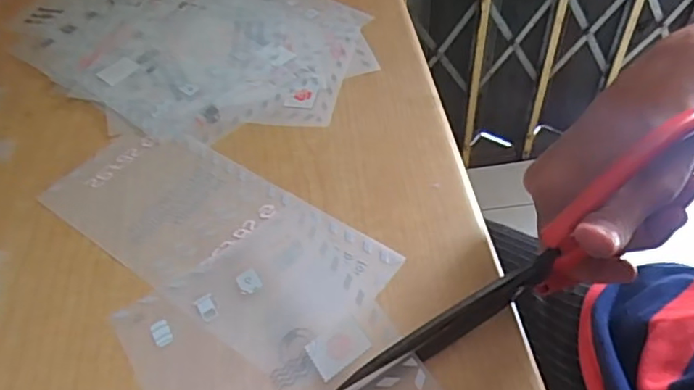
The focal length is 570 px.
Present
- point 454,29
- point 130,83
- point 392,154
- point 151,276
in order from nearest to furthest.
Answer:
point 151,276 < point 392,154 < point 130,83 < point 454,29

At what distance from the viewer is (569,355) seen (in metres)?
0.480

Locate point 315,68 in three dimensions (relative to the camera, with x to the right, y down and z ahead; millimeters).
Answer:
(-23, -95, 429)

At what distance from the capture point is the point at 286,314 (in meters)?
0.290

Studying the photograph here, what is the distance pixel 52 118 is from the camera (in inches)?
16.13

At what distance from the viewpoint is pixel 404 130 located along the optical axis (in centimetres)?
38.4

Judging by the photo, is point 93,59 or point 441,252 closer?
point 441,252

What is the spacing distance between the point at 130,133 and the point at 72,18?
0.549ft

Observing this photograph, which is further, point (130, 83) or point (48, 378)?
point (130, 83)

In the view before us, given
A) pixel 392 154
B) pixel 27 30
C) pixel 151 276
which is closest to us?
pixel 151 276

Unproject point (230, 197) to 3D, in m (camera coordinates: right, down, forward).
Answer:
(-0.071, 0.002, 0.350)

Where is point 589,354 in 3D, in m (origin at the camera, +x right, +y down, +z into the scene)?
(0.184, 0.121, 0.435)

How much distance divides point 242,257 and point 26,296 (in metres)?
0.119

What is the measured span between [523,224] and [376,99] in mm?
941

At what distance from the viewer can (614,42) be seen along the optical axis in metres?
1.207

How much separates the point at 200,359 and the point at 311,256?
0.076 m

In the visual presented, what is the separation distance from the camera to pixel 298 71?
0.427 m

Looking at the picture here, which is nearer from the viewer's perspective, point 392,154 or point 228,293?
point 228,293

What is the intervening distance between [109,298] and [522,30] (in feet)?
3.387

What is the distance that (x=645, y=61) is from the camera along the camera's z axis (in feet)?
0.925

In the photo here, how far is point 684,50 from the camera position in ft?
0.881

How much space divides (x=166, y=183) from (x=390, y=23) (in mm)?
225

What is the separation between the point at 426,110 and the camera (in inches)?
15.53
